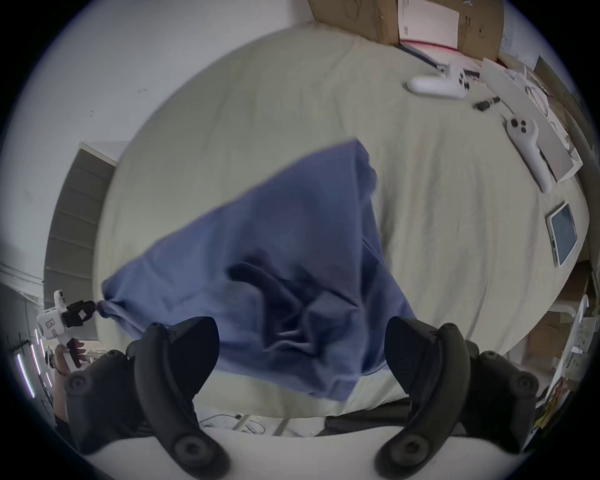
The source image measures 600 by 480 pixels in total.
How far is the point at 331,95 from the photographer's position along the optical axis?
0.195 m

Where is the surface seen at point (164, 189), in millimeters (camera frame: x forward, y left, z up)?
(266, 259, 97)

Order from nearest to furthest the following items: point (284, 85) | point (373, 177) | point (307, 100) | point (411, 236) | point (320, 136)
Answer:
1. point (411, 236)
2. point (373, 177)
3. point (320, 136)
4. point (307, 100)
5. point (284, 85)

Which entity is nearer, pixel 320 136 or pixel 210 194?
pixel 320 136

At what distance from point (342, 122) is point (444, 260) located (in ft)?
0.605

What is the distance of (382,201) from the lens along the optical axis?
14.9 cm

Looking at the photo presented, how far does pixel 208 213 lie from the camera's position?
8.31 inches

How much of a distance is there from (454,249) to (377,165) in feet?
0.361

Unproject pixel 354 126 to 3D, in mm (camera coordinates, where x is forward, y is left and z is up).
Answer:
(174, -64, 133)

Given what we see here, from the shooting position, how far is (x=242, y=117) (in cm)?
23.6

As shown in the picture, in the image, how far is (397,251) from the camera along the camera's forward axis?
0.137 metres

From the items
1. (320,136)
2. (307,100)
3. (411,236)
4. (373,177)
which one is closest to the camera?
(411,236)

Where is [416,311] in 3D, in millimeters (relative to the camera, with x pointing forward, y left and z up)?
(122, -98, -60)

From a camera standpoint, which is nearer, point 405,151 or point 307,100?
point 405,151

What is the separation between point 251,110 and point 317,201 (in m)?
0.206

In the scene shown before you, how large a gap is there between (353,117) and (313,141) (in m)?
0.062

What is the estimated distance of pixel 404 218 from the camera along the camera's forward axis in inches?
5.53

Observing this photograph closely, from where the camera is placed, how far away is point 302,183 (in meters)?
0.182

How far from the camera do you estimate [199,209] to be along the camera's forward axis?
21.5cm

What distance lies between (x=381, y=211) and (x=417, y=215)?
3.4 cm

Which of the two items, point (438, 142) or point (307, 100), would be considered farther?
point (307, 100)

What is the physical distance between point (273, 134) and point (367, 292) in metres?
0.219

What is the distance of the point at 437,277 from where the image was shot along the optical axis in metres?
0.122
